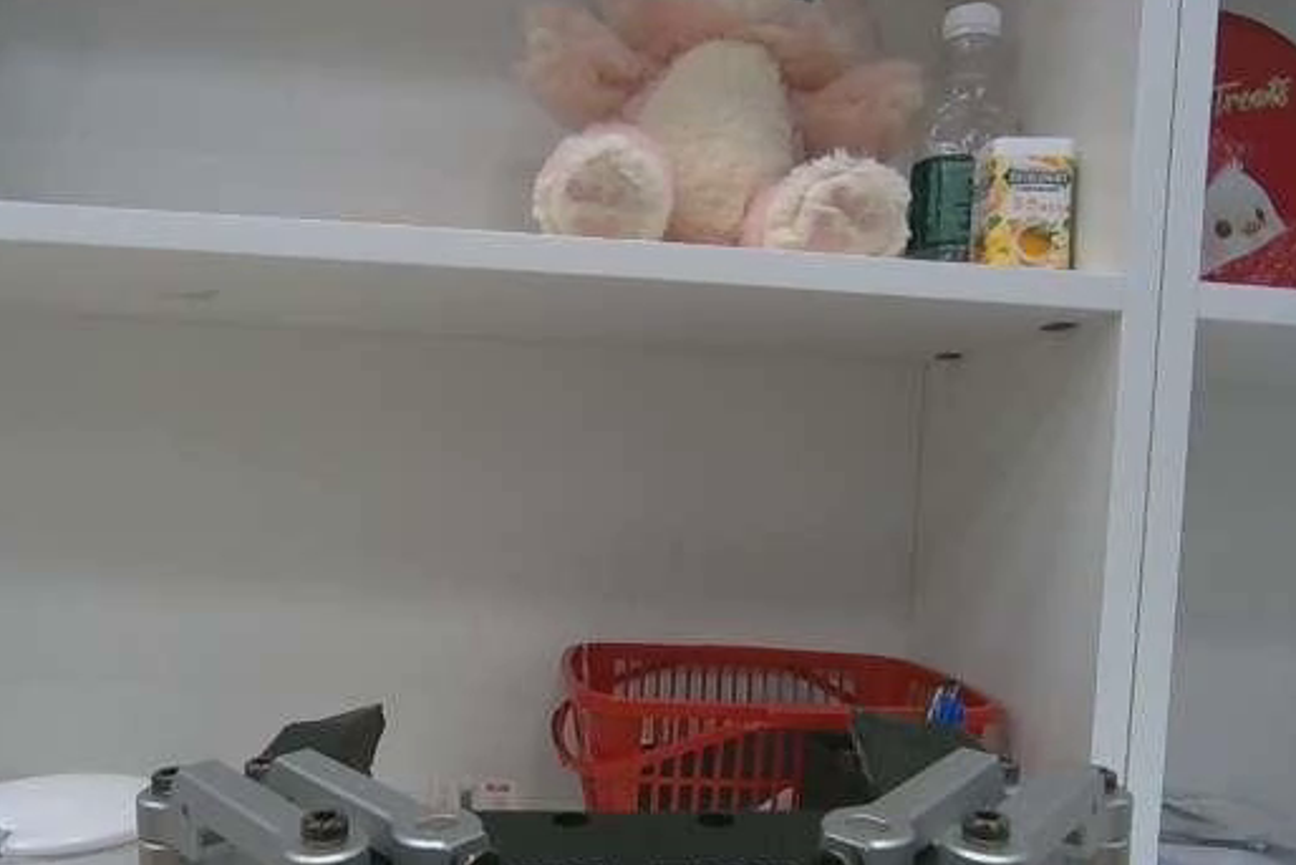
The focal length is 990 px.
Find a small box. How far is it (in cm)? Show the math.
Position in the image: (1022, 228)
Edge pixels: (975, 200), (1073, 204)
Size in pixels = √((1073 − 975)² + (204 − 200)²) = 98 px
Physical size ≈ 4.9 cm
Distance = focal length × physical size / size in pixels = 990 × 4.9 / 98 = 49.5 cm
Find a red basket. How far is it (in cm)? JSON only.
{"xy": [664, 730], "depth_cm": 53.3}
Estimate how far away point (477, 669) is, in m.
0.70
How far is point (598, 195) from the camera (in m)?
0.49
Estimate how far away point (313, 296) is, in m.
0.56
